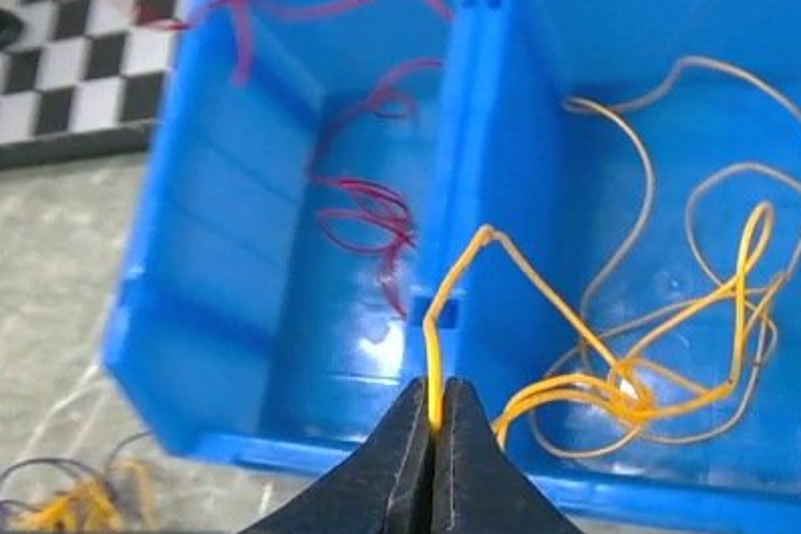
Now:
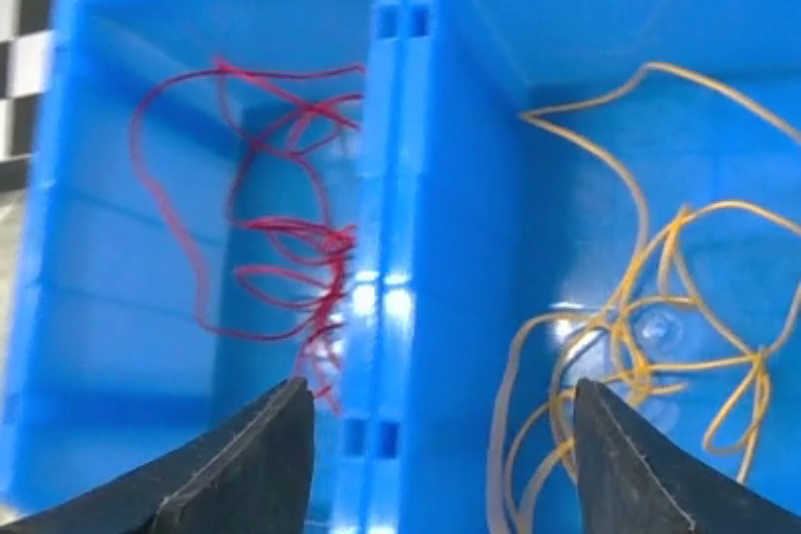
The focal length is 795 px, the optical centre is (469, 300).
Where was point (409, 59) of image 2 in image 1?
[486, 26]
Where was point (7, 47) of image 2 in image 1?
[124, 35]
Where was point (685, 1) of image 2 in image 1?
[708, 3]
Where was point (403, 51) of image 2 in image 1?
[481, 19]
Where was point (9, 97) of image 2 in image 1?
[122, 76]
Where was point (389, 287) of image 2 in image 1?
[459, 198]
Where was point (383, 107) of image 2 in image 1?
[463, 62]
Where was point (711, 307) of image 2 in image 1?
[719, 266]
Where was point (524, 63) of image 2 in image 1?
[572, 56]
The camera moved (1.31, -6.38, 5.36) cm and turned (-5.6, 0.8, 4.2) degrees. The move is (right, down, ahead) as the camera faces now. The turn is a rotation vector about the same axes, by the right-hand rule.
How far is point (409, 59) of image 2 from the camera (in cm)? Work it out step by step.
In image 1: (486, 26)
Lens distortion: small
With the camera's turn undone = (486, 26) rotated by (5.6, -0.8, -4.2) degrees = (452, -64)
Shift in y = -64 − 59 = -123 px
Pixels from centre = -64 − 300 = -364 px
Depth = (focal length × move down − pixels from centre × move ahead) ÷ shift = (795 × (-6.38) − (-364) × 5.36) ÷ (-123) = (-5072.1 − (-1951.04)) ÷ (-123) = -3121.06 ÷ (-123) = 25.4 cm
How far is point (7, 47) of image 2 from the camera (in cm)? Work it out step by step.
In image 1: (124, 35)
Lens distortion: small
With the camera's turn undone = (124, 35) rotated by (5.6, -0.8, -4.2) degrees = (75, -28)
Shift in y = -28 − 47 = -75 px
Pixels from centre = -28 − 300 = -328 px
Depth = (focal length × move down − pixels from centre × move ahead) ÷ shift = (795 × (-6.38) − (-328) × 5.36) ÷ (-75) = (-5072.1 − (-1758.08)) ÷ (-75) = -3314.02 ÷ (-75) = 44.2 cm
